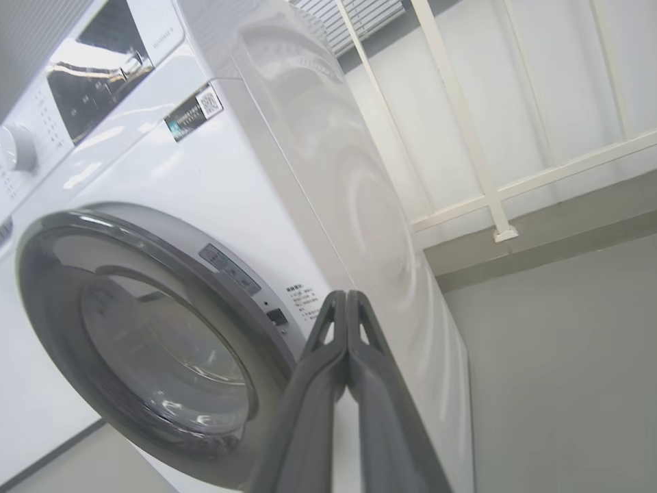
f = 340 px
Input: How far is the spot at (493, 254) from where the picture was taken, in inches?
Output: The spot at (493, 254) sits about 44.5 inches away.
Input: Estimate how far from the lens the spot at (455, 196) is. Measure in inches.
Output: Somewhere near 46.9 inches.
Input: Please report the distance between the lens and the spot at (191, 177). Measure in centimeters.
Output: The spot at (191, 177) sits about 35.0 centimeters away.
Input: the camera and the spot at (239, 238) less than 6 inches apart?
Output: no
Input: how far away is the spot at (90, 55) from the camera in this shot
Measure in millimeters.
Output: Estimated at 354 millimeters.
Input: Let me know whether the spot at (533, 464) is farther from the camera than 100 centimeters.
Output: no
